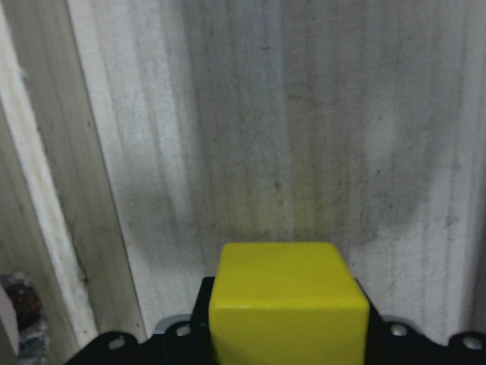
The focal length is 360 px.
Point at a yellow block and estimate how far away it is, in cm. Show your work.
Pixel: (287, 304)
Edge pixels: (209, 303), (368, 303)
Apparent size = 368 - 209 = 159 px
Physical size: about 4.9 cm
Distance from the camera = focal length * physical size / apparent size = 360 * 4.9 / 159 = 11.1 cm
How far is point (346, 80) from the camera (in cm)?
13.6
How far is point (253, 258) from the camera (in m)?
0.134
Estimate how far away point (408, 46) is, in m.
0.133
